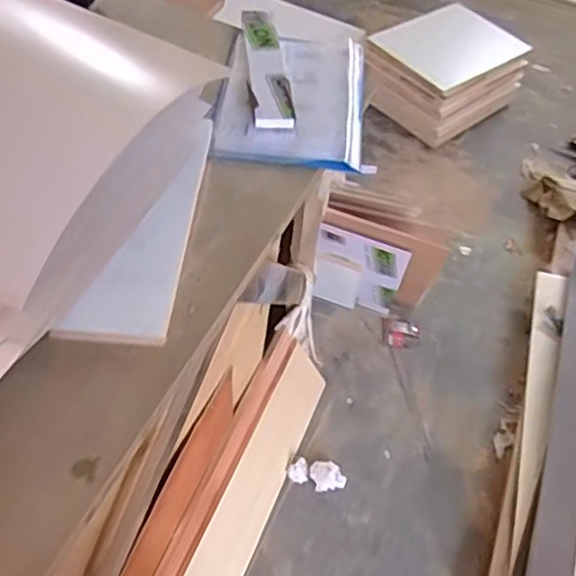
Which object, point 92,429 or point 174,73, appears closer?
point 92,429

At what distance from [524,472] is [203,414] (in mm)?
812

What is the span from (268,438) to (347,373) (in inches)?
13.80

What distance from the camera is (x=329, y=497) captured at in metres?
1.471

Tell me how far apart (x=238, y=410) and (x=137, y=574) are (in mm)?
390

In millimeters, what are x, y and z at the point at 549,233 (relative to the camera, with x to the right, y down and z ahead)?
(870, -181, 2102)

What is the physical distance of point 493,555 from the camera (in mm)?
1367

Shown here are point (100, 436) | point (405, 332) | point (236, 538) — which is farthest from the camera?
point (405, 332)

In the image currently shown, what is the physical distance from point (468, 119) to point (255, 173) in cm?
170.2

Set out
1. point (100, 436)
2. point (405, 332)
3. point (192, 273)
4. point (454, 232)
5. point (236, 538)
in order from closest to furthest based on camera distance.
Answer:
1. point (100, 436)
2. point (192, 273)
3. point (236, 538)
4. point (405, 332)
5. point (454, 232)

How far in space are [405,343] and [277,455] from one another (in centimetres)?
53.2

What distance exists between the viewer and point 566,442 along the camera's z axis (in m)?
1.522

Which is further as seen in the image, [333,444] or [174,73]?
[333,444]

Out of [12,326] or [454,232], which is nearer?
[12,326]

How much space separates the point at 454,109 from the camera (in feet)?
7.593

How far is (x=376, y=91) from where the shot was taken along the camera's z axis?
2.411 meters

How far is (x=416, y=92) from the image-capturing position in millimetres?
2323

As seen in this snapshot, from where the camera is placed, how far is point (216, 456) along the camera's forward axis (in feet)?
4.458

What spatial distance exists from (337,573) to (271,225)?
86.5cm

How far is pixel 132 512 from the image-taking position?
904mm

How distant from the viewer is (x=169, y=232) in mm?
856

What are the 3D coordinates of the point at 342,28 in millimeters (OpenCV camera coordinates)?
(108, -514, 1275)

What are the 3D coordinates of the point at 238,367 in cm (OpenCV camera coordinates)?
(-10.9, 17.6, 139.7)
